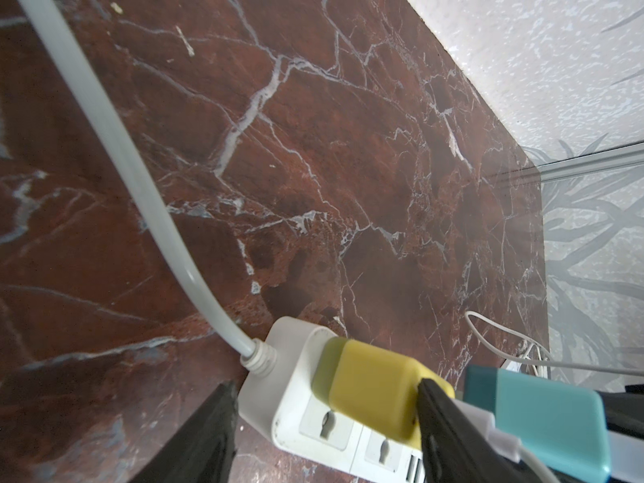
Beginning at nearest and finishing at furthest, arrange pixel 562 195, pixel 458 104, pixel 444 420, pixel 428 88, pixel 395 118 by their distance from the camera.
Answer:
pixel 444 420, pixel 395 118, pixel 428 88, pixel 458 104, pixel 562 195

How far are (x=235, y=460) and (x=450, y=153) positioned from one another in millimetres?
315

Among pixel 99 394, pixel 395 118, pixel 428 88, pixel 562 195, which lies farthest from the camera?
pixel 562 195

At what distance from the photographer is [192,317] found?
0.391 ft

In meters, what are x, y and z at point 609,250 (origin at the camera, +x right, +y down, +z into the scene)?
(0.611, 0.018, 0.567)

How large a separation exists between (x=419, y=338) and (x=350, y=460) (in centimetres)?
12.7

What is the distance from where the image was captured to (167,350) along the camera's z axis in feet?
0.368

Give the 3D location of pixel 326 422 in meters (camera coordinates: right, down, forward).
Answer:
(0.002, 0.078, 0.125)

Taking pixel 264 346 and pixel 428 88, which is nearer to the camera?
pixel 264 346

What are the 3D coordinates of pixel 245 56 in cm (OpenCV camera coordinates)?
(-4.0, -9.2, 14.5)

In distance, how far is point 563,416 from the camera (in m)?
0.099

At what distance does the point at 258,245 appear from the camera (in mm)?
142

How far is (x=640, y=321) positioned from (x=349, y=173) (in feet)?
2.350

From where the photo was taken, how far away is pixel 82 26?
102 millimetres

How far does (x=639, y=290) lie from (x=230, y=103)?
79.7 centimetres

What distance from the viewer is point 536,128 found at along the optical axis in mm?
519

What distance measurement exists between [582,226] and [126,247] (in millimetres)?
832

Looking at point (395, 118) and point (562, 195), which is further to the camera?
point (562, 195)

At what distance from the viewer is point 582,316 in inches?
23.06

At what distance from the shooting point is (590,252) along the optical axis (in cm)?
58.8

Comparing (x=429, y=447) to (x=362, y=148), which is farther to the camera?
(x=362, y=148)

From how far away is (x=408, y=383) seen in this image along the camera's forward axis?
95 millimetres

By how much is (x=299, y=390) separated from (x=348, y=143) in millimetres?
149
